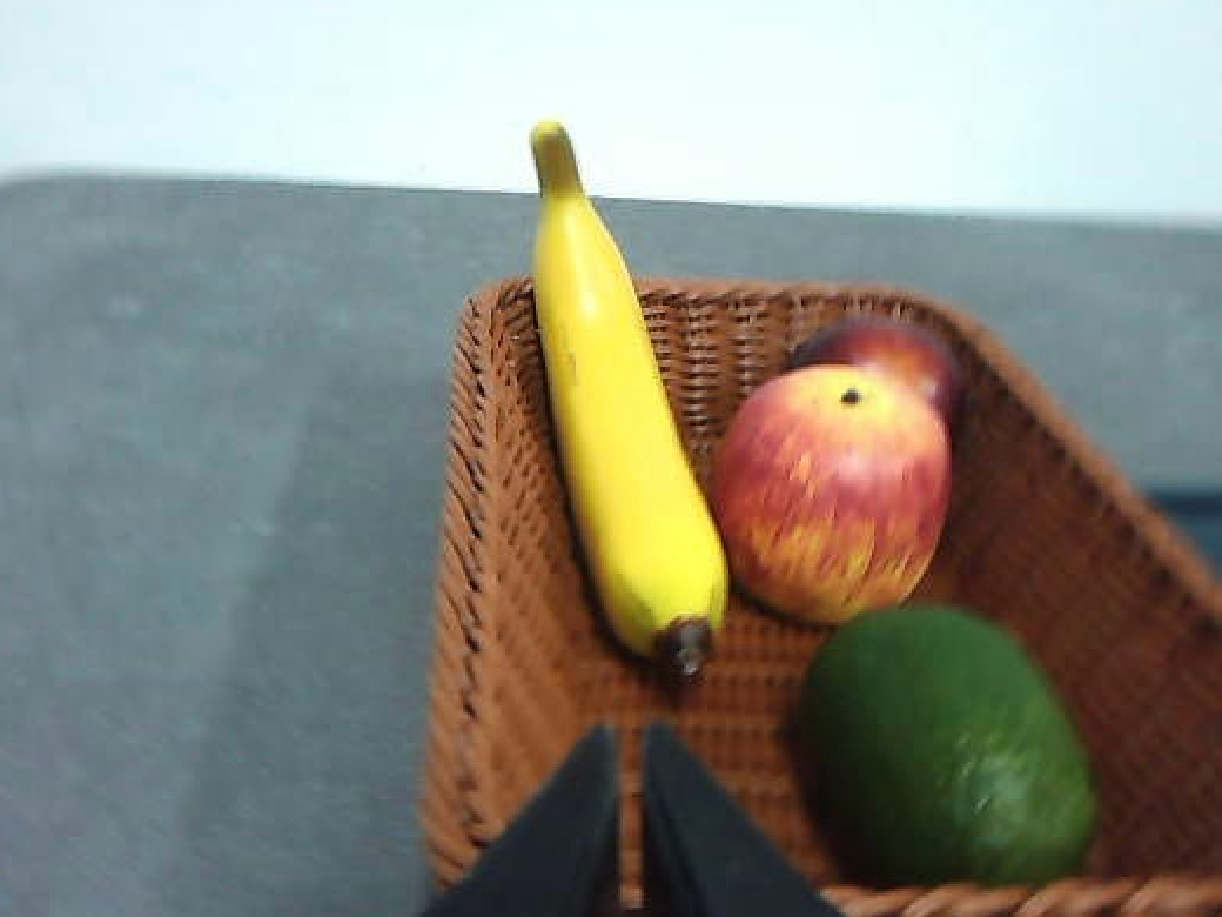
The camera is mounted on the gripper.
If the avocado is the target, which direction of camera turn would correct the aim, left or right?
right

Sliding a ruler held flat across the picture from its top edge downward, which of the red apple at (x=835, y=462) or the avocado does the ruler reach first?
the red apple

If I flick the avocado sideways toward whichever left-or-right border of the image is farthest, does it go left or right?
left

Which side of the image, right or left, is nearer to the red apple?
right

